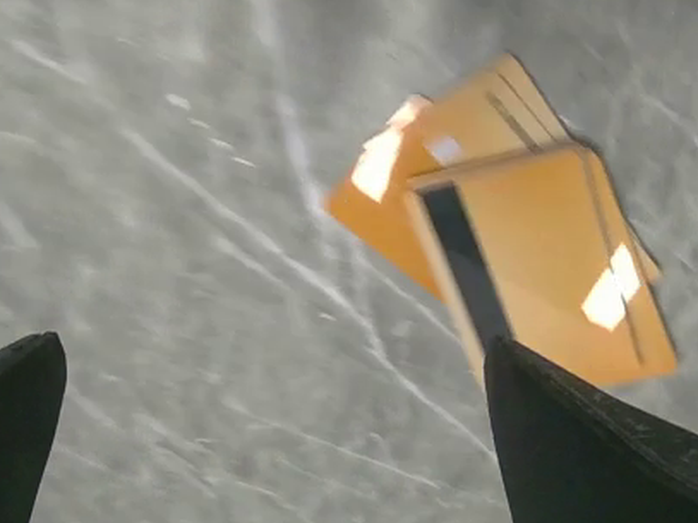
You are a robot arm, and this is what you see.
Taking 4 inches as the threshold, is point column 244, row 6 beyond it from the camera?
yep
Give me the range from the camera to point column 225, row 218.
roughly 10.5 inches
I want to know how far point column 31, row 206 is from point column 225, row 218.
roughly 3.3 inches
Quick one: depth of point column 31, row 206?
roughly 11.3 inches
How far would I have to move to get from point column 439, row 252 to point column 93, row 227 in a straight line?
roughly 5.4 inches
